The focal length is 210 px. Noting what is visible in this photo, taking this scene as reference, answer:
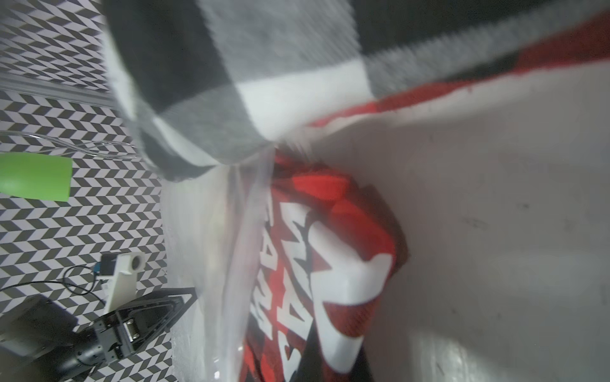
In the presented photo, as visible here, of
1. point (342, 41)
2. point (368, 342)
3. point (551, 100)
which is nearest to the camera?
point (342, 41)

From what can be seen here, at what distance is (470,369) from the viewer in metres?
0.09

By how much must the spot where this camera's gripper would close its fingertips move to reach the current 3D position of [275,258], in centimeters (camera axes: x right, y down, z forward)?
(-2.6, -1.8, 2.7)

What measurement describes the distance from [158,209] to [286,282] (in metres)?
0.75

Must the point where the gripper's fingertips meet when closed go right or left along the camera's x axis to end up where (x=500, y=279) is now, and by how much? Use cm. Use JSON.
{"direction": "right", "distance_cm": 6.3}

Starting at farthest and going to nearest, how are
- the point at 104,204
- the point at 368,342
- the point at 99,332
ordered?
the point at 104,204
the point at 99,332
the point at 368,342

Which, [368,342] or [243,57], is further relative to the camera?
[368,342]

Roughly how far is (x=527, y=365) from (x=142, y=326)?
42.9cm

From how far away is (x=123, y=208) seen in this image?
62.9cm

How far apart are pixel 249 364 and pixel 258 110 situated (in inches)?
6.47

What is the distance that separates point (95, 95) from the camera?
60.4 cm

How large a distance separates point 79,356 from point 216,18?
466mm

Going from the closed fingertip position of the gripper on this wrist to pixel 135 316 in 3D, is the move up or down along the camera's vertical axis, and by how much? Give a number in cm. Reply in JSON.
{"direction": "down", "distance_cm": 11.6}

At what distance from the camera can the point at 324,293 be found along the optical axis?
6.6 cm

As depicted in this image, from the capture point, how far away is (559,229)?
6.6cm

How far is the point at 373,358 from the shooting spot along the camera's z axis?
0.12m

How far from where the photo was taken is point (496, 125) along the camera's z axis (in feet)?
0.24

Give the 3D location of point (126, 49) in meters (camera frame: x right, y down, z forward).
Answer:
(-0.051, -0.038, 0.059)

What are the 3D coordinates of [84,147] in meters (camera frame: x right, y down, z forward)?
(-0.630, -0.124, 0.587)

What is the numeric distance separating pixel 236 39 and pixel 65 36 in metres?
0.66

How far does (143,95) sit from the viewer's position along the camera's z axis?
67mm

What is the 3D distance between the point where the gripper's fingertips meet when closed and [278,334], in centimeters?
3.7

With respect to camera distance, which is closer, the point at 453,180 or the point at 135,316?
the point at 453,180

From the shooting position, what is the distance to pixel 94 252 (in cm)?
58.1

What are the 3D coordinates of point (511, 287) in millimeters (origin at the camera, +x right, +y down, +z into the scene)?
(71, 30, 76)

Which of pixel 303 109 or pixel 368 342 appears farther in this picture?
pixel 368 342
